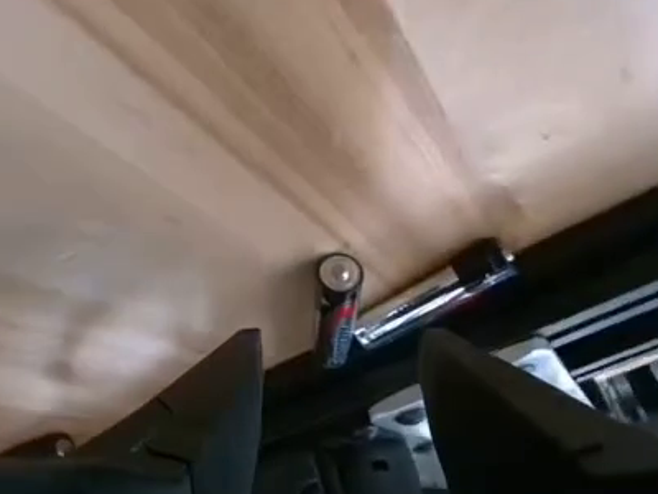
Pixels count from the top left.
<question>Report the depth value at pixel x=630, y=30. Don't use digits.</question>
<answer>Nine centimetres.</answer>
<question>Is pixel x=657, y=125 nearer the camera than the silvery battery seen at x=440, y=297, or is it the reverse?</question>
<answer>Pixel x=657, y=125.</answer>
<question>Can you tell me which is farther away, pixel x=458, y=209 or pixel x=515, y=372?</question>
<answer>Pixel x=458, y=209.</answer>
